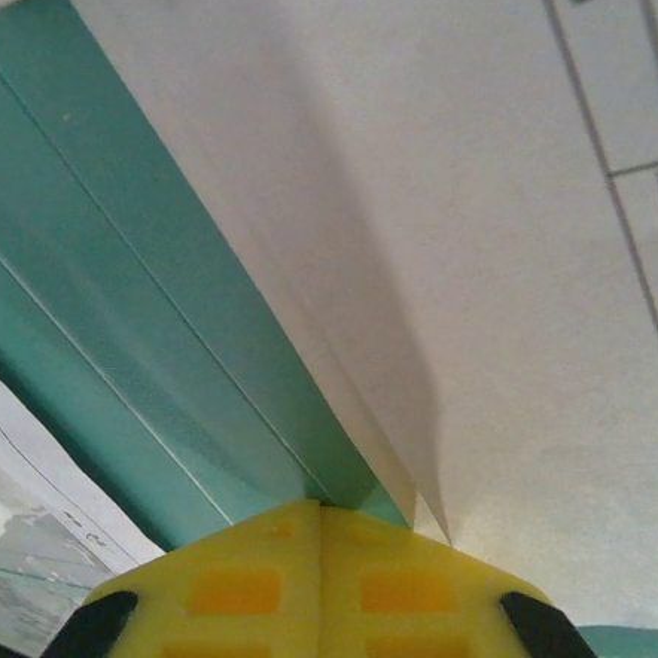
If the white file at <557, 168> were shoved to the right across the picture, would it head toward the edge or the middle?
The edge.
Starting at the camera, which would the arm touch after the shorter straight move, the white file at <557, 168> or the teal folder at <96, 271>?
The white file.
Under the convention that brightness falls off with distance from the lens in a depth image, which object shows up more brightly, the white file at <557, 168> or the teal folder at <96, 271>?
The white file.
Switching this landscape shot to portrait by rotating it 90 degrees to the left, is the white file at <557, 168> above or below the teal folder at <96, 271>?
Above.
